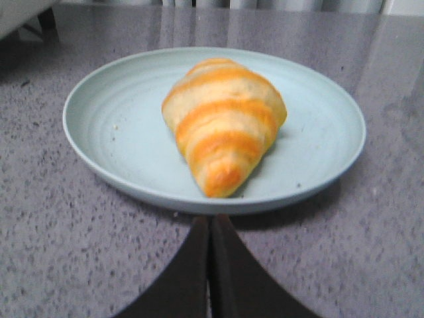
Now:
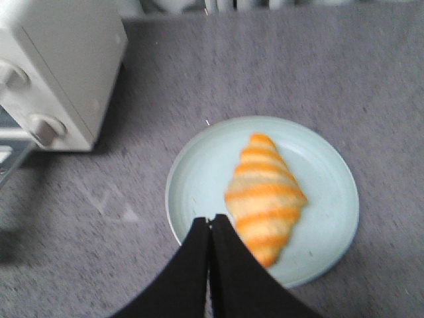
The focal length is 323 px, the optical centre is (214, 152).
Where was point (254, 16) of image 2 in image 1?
[213, 11]
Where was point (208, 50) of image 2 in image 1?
[161, 24]
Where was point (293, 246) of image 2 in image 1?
[269, 174]
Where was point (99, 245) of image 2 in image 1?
out of view
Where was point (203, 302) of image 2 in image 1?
on the gripper
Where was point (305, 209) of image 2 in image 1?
[284, 140]
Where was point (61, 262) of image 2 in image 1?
out of view
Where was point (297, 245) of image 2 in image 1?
[275, 173]
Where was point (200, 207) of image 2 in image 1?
[124, 133]
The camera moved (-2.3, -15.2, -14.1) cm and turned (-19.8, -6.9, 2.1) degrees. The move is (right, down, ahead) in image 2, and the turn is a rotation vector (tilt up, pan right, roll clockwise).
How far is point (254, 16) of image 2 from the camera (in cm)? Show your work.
In image 1: (213, 11)
Lens distortion: small
With the camera's turn undone = (213, 11) rotated by (19.8, 6.9, -2.1) degrees = (248, -156)
Shift in y = -156 - 16 = -172 px
Pixels from centre = -156 - 152 = -308 px
Depth = (focal length * move down - pixels from centre * move ahead) / shift = (323 * (-15.2) - (-308) * (-14.1)) / (-172) = (-4909.6 - 4342.8) / (-172) = -9252.4 / (-172) = 53.8 cm
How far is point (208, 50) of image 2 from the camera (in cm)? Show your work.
In image 1: (161, 24)
Lens distortion: small
With the camera's turn undone = (161, 24) rotated by (19.8, 6.9, -2.1) degrees = (185, -127)
Shift in y = -127 - 50 = -177 px
Pixels from centre = -127 - 152 = -279 px
Depth = (focal length * move down - pixels from centre * move ahead) / shift = (323 * (-15.2) - (-279) * (-14.1)) / (-177) = (-4909.6 - 3933.9) / (-177) = -8843.5 / (-177) = 50.0 cm
